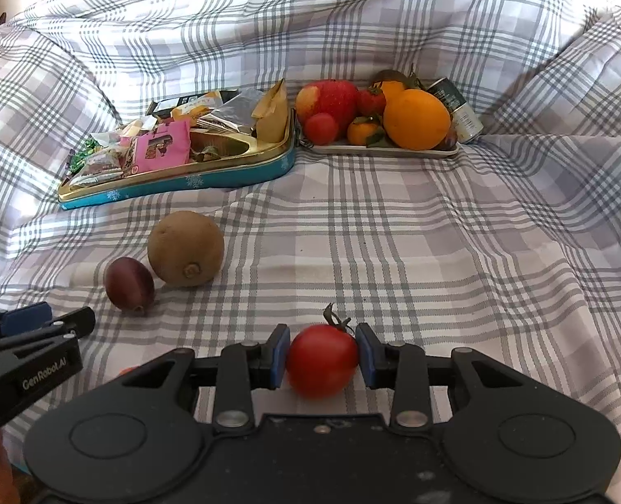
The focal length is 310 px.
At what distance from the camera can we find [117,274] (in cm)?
17.4

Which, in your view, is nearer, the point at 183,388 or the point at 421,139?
the point at 183,388

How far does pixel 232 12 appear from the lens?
0.957 ft

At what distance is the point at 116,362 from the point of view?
6.22 inches

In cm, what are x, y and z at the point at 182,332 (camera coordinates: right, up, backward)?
(-8.0, -5.0, -17.5)

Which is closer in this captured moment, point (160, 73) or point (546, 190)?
point (546, 190)

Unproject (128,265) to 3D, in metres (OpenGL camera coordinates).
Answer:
(-0.122, -0.008, -0.178)

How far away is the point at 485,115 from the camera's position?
1.190 feet

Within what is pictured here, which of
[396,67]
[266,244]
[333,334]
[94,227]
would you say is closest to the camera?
[333,334]

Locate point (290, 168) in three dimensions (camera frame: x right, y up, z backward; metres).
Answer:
(-0.020, 0.083, -0.296)

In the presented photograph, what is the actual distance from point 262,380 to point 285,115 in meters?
0.29

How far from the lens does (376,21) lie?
32.1 cm

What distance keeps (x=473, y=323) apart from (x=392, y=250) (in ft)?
0.26

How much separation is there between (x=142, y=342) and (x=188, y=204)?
0.443ft

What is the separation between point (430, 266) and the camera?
0.20 m

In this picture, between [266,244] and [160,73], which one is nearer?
[266,244]

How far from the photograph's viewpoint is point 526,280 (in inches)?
7.31

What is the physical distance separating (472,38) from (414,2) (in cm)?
9.2

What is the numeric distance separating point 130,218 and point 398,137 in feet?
0.92

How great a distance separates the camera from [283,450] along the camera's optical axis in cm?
4.8

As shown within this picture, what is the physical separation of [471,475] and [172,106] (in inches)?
19.70

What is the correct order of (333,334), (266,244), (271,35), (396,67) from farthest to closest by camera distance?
(396,67)
(271,35)
(266,244)
(333,334)

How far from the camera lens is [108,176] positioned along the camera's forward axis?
0.854 ft
